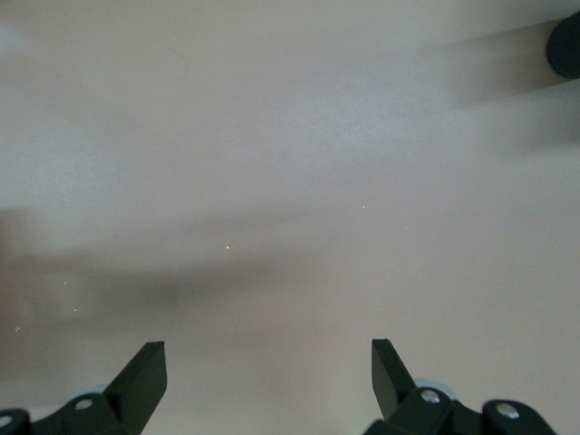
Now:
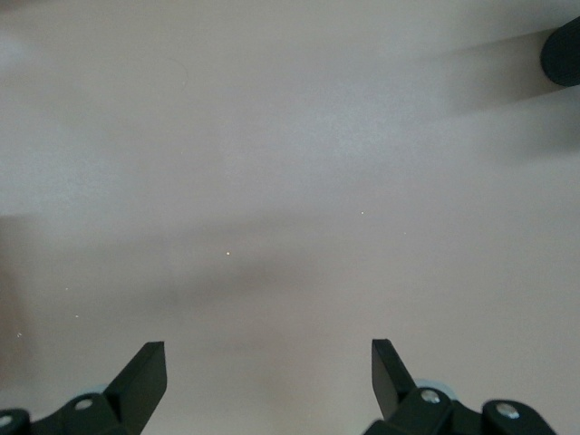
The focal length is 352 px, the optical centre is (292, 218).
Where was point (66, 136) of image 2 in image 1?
[63, 128]
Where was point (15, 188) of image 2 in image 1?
[12, 181]
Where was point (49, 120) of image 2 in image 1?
[46, 112]
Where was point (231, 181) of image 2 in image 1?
[231, 175]
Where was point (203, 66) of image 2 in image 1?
[202, 57]
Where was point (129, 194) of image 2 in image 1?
[127, 187]
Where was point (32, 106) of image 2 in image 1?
[28, 97]
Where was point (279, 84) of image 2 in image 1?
[280, 76]
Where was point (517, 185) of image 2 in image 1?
[520, 179]
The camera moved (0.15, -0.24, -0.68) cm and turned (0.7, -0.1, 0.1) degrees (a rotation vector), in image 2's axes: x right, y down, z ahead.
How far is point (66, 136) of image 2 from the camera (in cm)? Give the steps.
Same point in image 1: (63, 128)
Lens distortion: small
Without the rotation = (63, 128) rotated by (-0.7, 0.1, -0.1) degrees = (64, 133)
Disparity in y = 133 - 136 = -3 px, too small to triangulate
Depth by eye ≈ 60.5 cm
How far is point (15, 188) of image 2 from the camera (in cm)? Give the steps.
Same point in image 1: (12, 181)
Lens distortion: small
Without the rotation = (12, 181) rotated by (-0.7, 0.1, -0.1) degrees = (13, 186)
Disparity in x = 13 - 15 = -2 px, too small to triangulate
Depth by eye ≈ 62.2 cm
